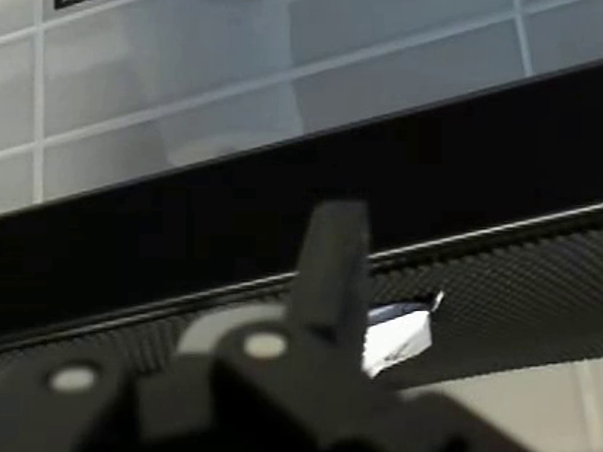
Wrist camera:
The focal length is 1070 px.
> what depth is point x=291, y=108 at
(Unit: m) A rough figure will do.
0.78 m
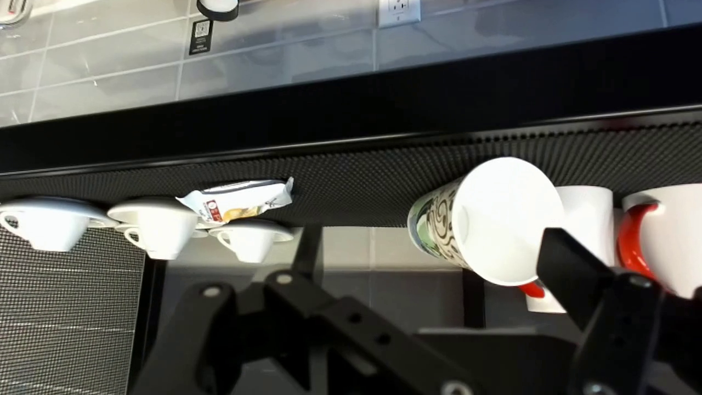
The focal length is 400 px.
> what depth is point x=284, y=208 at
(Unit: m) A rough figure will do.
0.47 m
